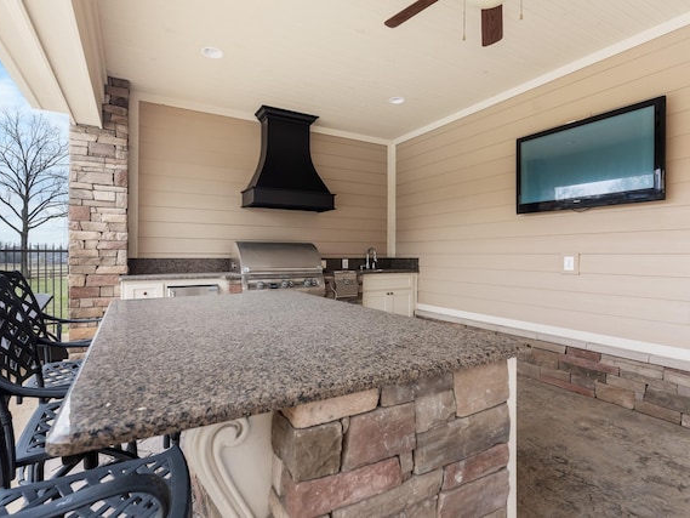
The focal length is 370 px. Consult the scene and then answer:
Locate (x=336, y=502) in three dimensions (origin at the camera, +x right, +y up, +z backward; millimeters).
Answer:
(-16, -447, -678)

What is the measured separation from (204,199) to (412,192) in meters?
2.42

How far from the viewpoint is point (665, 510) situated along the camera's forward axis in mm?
1612

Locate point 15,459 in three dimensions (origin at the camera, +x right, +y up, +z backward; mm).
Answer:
(-867, -526, -962)

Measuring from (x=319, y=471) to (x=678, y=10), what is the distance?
328cm

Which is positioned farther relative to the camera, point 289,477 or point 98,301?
point 98,301

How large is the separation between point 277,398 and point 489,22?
2215 mm

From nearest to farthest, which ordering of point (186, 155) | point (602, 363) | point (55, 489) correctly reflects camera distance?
point (55, 489) < point (602, 363) < point (186, 155)

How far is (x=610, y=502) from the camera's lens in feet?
5.40

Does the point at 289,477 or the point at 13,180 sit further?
the point at 13,180

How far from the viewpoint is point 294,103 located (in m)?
3.73

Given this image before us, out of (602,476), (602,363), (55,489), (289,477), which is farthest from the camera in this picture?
(602,363)

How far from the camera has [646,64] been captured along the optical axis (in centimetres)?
252

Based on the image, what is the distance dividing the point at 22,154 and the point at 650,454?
6081 millimetres

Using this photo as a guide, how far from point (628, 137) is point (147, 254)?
4006mm

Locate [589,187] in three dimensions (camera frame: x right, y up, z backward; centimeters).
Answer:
(179, 52, -272)

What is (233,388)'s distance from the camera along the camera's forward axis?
2.01ft

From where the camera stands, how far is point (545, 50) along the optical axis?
2.77 meters

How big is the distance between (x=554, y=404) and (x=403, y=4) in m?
2.89

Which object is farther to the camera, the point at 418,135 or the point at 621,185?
the point at 418,135

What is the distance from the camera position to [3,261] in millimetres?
3802

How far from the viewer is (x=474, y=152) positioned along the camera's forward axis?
3713mm

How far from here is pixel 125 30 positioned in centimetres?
252
